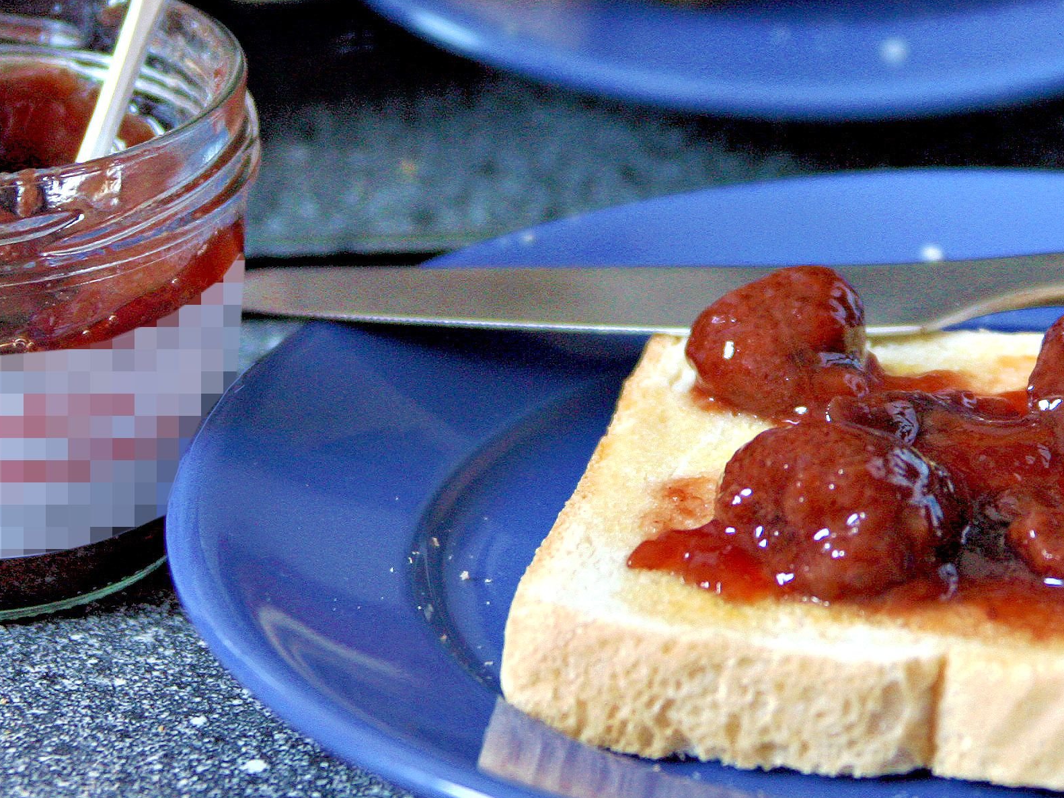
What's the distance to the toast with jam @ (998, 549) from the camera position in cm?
about 36.6 centimetres
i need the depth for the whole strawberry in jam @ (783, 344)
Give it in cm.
about 39.7 centimetres
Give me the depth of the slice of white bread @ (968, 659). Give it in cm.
about 35.0 centimetres
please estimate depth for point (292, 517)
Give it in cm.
about 39.3 centimetres
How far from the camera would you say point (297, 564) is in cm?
about 38.5 centimetres
